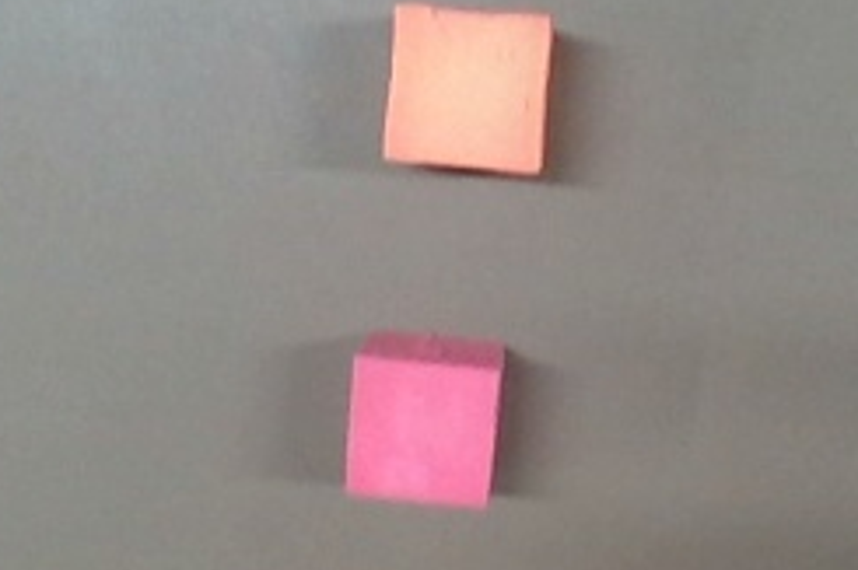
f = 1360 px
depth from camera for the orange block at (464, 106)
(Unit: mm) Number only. 531
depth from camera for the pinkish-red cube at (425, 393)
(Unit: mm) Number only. 554
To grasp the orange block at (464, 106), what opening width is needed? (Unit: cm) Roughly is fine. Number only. 6
